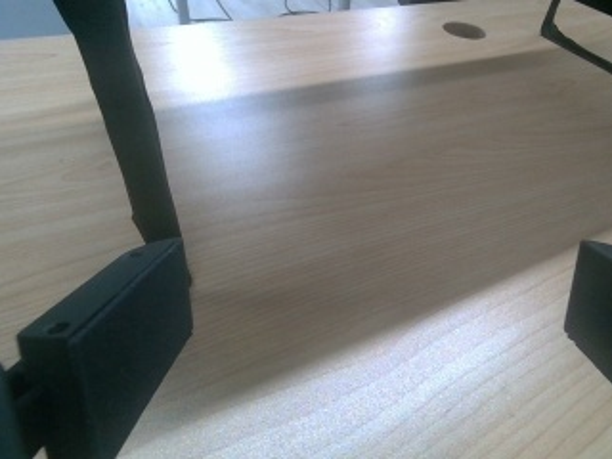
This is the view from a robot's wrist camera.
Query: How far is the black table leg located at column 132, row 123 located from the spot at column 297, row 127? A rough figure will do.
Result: 163 mm
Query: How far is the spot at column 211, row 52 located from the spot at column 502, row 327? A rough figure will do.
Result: 291 mm
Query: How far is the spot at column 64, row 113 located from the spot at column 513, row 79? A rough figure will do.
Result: 329 mm
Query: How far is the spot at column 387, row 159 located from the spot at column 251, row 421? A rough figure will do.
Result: 163 mm
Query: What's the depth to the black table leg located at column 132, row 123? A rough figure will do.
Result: 109 mm
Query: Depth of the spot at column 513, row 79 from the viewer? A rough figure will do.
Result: 329 mm
